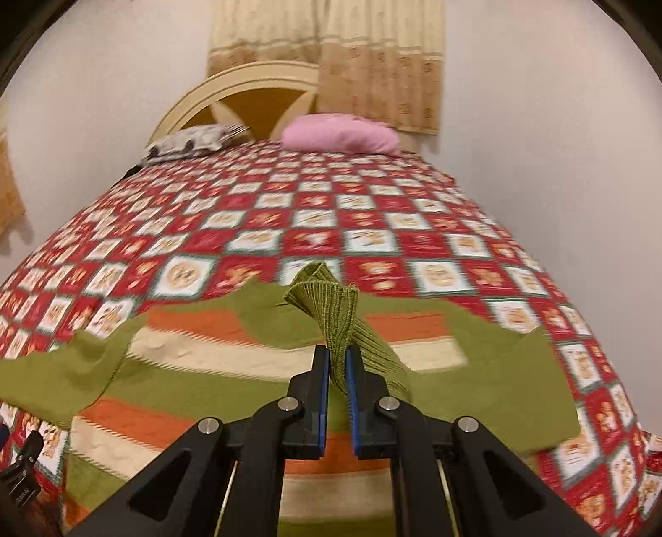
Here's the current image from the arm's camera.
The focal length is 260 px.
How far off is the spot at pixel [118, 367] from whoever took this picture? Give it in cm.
18.0 centimetres.
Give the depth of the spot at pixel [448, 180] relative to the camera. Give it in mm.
904 millimetres.
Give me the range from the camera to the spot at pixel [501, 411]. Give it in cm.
17.1 centimetres.
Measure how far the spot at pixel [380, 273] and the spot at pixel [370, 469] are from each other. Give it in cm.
25.5 centimetres.
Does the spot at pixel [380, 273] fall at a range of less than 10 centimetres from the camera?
Nope.
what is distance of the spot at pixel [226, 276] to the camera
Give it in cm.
33.6 centimetres.
